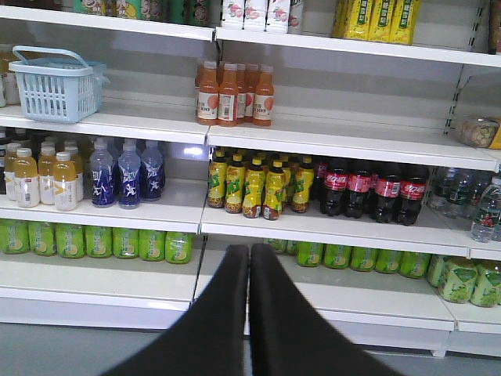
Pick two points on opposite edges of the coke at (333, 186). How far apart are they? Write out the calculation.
Physical span ~ 7.8 cm
Edges: (323, 185), (345, 188)
Span in the image = sqrt((345 - 323)**2 + (188 - 185)**2) = 22 px
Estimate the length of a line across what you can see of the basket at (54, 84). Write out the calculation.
Physical span ~ 24.1 cm
Edges: (17, 81), (101, 90)
Span in the image = sqrt((101 - 17)**2 + (90 - 81)**2) = 84 px
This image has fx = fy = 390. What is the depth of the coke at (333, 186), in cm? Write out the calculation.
Distance = focal length * physical span / span in the image = 390 * 7.8 / 22 = 138.3 cm
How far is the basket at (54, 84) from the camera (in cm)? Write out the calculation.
Distance = focal length * physical span / span in the image = 390 * 24.1 / 84 = 111.9 cm
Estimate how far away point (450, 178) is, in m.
1.483
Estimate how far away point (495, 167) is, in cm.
117.6
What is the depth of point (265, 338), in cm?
7.1
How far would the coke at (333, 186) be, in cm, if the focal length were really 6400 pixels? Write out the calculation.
Distance = focal length * physical span / span in the image = 6400 * 7.8 / 22 = 2269.1 cm
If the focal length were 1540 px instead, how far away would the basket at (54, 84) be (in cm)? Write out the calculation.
Distance = focal length * physical span / span in the image = 1540 * 24.1 / 84 = 441.8 cm
